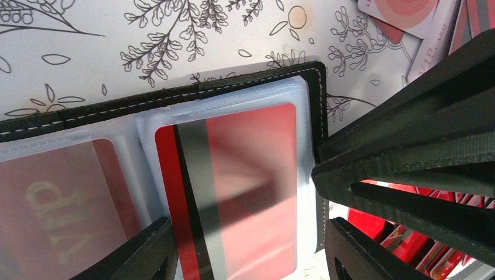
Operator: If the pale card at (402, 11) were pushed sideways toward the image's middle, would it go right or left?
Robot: left
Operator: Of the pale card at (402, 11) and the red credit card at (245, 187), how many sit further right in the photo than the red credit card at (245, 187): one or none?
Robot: one
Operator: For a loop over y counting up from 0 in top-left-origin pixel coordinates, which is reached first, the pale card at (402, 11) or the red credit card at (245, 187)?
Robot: the pale card
